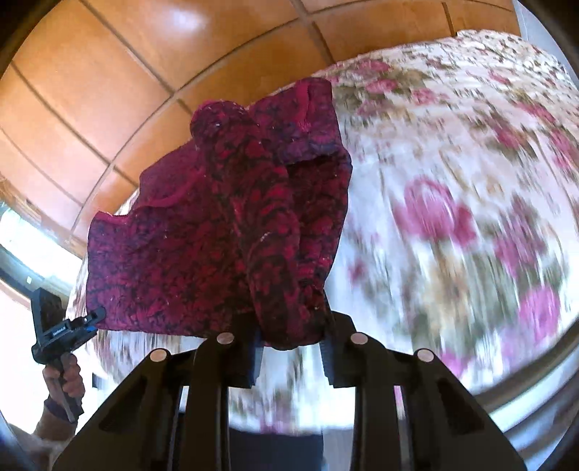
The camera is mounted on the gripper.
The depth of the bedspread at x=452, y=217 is 13.5 centimetres.
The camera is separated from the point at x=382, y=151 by 19.8 centimetres.
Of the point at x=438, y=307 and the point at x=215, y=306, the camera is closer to the point at x=438, y=307.
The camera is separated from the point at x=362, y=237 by 16.4 centimetres.
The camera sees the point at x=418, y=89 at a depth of 22.8 centimetres.
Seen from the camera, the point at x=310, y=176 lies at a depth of 19.2 centimetres.
